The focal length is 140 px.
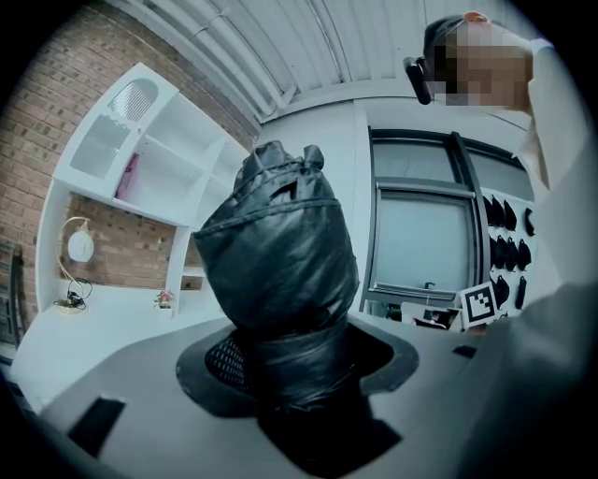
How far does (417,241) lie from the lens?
88.3 centimetres

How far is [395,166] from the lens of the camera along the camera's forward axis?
3.660 feet

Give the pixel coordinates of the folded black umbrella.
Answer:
(277, 247)

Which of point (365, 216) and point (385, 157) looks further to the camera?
point (385, 157)

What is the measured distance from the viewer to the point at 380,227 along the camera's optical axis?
40.47 inches

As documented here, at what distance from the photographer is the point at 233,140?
0.809 m

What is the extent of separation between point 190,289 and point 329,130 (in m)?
1.716

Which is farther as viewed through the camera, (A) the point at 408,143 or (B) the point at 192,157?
(A) the point at 408,143

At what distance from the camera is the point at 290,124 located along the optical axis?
4.056ft

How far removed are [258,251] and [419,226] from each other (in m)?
1.268

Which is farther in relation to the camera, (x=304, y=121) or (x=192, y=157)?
(x=304, y=121)

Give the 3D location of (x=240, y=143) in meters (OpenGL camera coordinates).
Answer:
(-0.594, 1.011, -1.215)

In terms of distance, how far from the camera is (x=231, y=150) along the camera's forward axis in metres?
0.880

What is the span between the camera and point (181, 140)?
2.166 ft

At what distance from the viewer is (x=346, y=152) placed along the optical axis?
2.929 feet

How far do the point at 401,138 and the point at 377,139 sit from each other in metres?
0.251

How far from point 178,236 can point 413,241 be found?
1.610 m

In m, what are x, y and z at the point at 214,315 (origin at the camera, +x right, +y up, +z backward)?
(-0.556, -0.489, -0.788)
